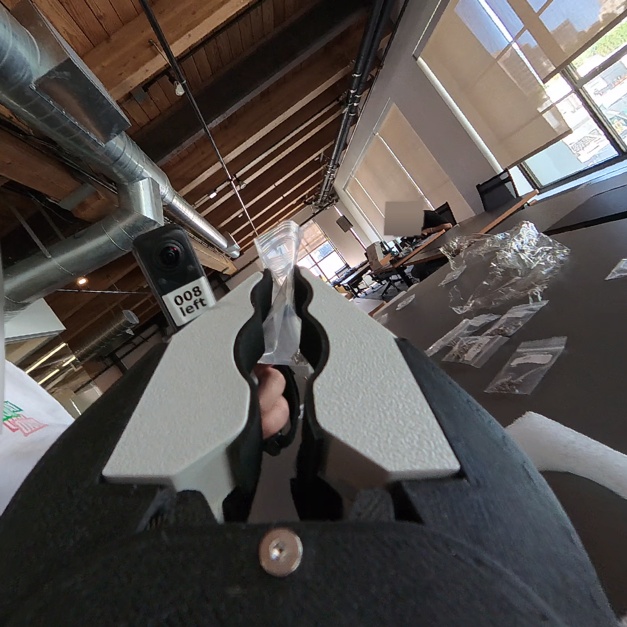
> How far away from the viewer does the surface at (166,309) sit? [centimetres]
29.1
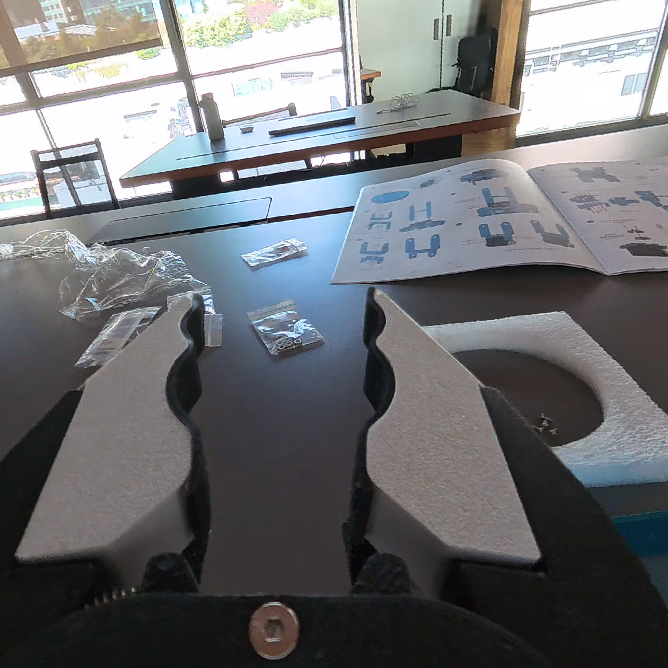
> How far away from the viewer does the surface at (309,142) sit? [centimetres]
132.7
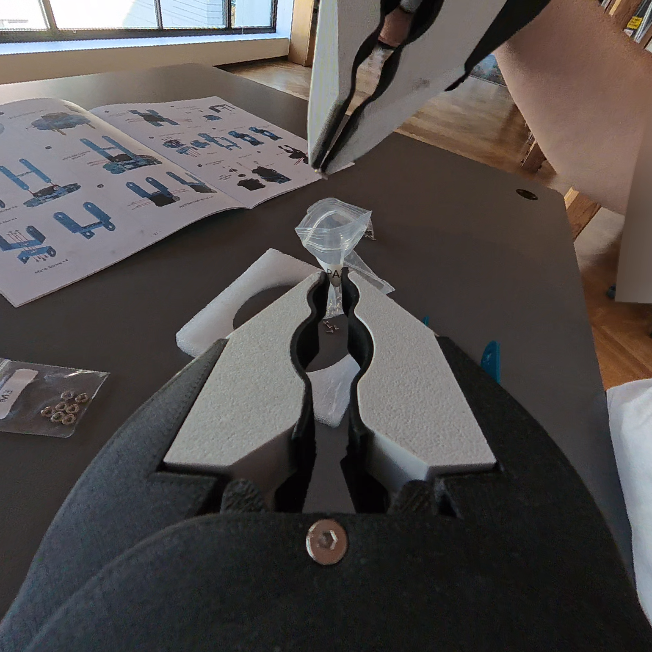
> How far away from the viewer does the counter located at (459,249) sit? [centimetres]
37.4
